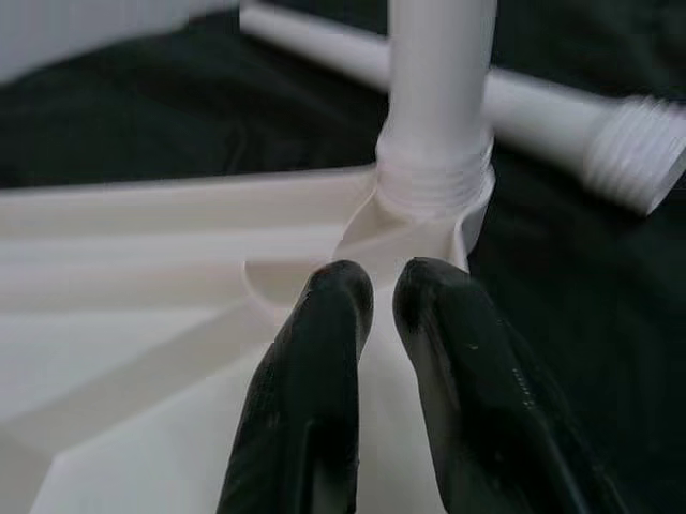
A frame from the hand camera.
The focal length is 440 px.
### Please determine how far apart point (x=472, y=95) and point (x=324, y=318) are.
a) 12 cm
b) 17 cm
a) 12 cm

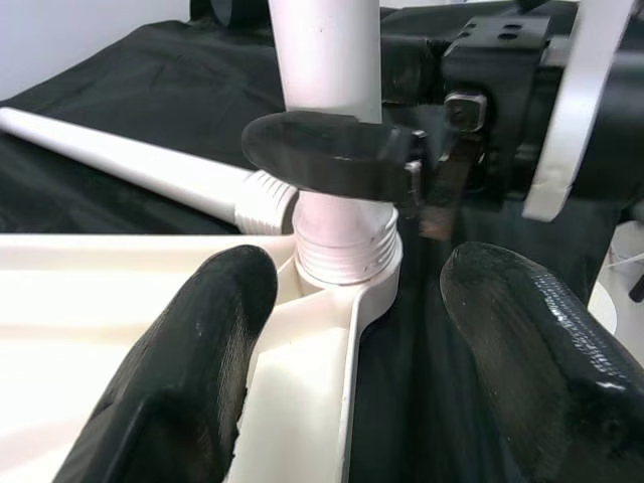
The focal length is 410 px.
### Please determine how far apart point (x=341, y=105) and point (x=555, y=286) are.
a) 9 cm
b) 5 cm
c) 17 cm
a) 9 cm

